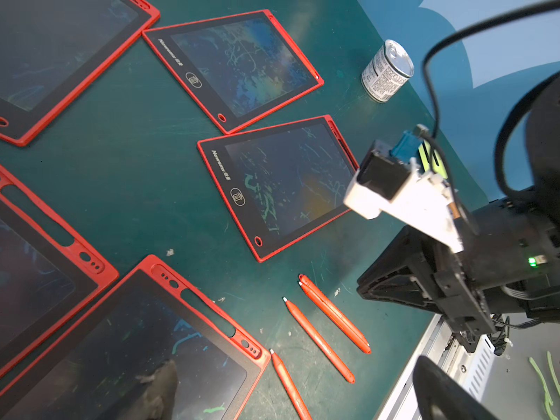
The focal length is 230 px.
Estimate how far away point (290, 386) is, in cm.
22.4
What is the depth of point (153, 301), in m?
0.196
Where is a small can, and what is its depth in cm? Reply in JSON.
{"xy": [387, 73], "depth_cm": 41.0}
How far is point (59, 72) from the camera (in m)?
0.215
